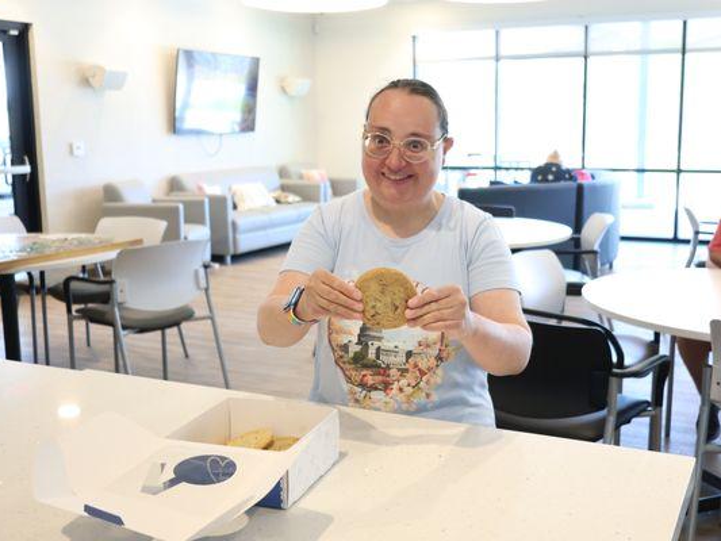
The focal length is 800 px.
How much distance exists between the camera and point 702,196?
382 inches

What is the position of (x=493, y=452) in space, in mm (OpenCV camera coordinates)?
(214, 294, 1291)

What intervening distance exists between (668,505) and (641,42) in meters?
9.48

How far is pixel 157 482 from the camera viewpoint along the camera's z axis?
3.53ft

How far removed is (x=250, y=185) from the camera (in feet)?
30.3

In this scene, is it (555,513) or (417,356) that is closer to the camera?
(555,513)

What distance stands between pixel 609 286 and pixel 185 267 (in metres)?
1.96

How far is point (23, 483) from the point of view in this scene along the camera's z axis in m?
1.20

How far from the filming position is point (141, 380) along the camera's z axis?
1.66 m

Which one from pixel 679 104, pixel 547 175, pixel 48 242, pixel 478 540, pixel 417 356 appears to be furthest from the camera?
pixel 679 104

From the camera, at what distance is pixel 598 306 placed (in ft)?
8.63

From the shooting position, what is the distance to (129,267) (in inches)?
142

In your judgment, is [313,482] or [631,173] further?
[631,173]

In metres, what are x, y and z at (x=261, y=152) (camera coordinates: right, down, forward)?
(-1.25, -1.50, 10.16)

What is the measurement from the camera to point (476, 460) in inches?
49.6

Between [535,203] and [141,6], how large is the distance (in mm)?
4396

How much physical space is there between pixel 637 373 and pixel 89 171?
633 cm

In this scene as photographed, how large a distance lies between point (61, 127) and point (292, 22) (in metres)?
4.40

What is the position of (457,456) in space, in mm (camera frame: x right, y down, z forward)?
(156, 298, 1280)

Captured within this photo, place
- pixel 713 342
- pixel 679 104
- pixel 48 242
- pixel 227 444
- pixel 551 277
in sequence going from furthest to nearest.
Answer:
pixel 679 104 → pixel 48 242 → pixel 551 277 → pixel 713 342 → pixel 227 444

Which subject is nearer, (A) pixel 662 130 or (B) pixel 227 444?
(B) pixel 227 444

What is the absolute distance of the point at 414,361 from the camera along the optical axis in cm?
161

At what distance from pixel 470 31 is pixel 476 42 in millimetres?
168
